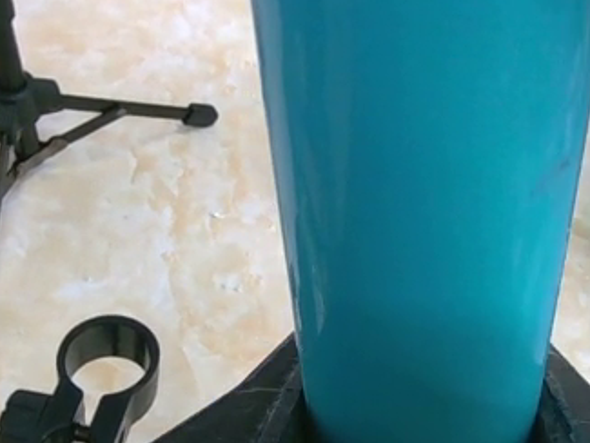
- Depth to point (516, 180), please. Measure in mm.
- The camera is 78 mm from point (516, 180).
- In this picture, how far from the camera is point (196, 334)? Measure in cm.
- The camera is 44.8 cm from point (196, 334).
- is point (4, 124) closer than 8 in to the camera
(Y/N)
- N
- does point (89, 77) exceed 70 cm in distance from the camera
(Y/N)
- N
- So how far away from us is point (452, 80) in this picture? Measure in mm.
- That's 71 mm.
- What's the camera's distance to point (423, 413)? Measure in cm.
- It's about 9.6 cm away.
